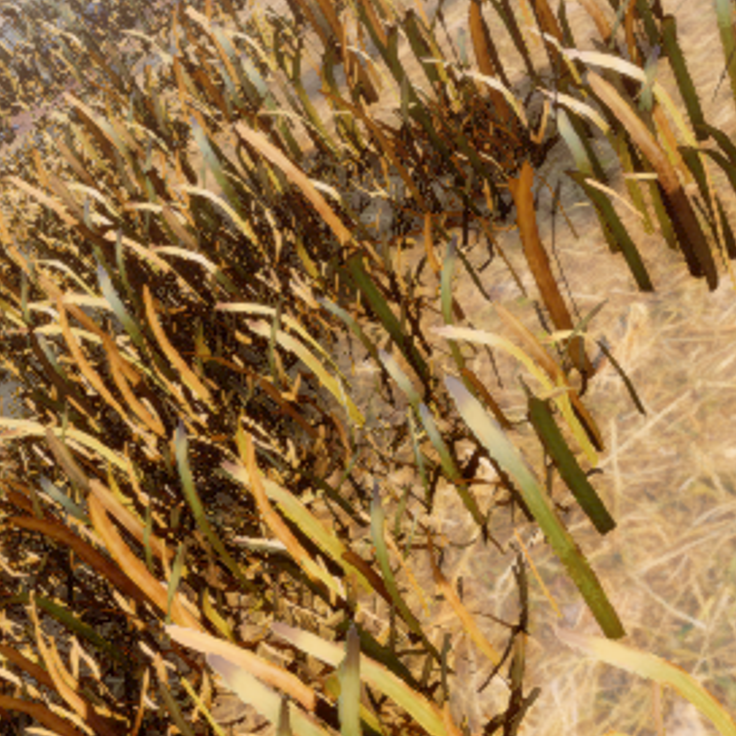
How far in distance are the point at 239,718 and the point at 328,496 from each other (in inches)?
41.1

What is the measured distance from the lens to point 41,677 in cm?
350

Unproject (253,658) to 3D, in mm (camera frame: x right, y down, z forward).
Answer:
(-362, 875, 2627)

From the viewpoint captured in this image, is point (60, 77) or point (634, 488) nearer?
point (634, 488)

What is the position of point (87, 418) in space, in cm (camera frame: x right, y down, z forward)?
(-179, 32, 531)

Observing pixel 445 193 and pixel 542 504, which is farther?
pixel 445 193

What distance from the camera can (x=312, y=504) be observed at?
418 cm

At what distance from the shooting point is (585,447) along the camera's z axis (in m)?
3.47

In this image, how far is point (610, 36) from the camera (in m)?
5.00

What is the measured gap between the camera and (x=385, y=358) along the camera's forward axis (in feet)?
12.0

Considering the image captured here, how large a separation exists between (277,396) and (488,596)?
4.06 feet

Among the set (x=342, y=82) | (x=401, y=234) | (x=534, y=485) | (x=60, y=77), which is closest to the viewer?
(x=534, y=485)

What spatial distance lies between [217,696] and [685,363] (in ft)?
7.73

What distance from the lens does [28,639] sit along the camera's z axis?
4595mm

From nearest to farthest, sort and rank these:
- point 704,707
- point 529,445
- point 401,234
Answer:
point 704,707
point 529,445
point 401,234

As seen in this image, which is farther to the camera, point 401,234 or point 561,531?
point 401,234

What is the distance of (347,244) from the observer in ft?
16.8

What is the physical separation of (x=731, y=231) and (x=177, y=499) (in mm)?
2857

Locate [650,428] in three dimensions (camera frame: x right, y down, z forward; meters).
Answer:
(1.05, 0.23, 3.56)

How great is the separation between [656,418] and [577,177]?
0.99 metres

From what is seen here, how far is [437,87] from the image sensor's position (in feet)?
20.3

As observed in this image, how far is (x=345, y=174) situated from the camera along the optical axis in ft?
21.8

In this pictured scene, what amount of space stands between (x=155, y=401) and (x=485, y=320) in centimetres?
201
